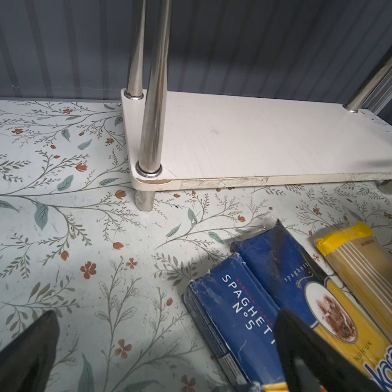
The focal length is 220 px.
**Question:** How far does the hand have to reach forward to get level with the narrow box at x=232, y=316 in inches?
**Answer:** 2.5 in

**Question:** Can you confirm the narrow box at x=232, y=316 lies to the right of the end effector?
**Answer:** yep

